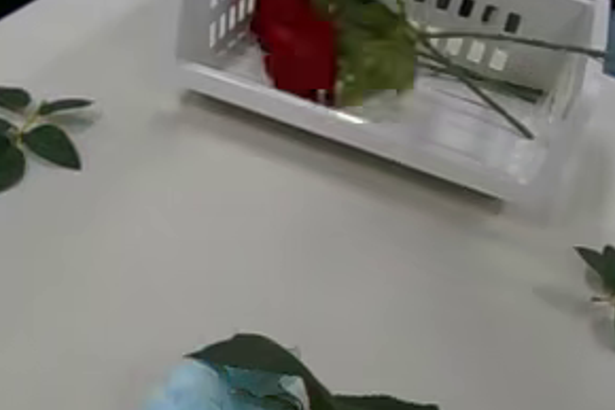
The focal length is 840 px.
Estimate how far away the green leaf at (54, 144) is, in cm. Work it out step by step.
Real size ≈ 4.8 cm
Endpoints: (28, 131), (79, 157)
Size in the image = √((79 − 28)² + (157 − 131)²) = 57 px
Depth = focal length × real size / size in the image = 840 × 4.8 / 57 = 70.7 cm
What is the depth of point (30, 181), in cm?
62.6
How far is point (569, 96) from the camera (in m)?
0.705
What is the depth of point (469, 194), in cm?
73.1
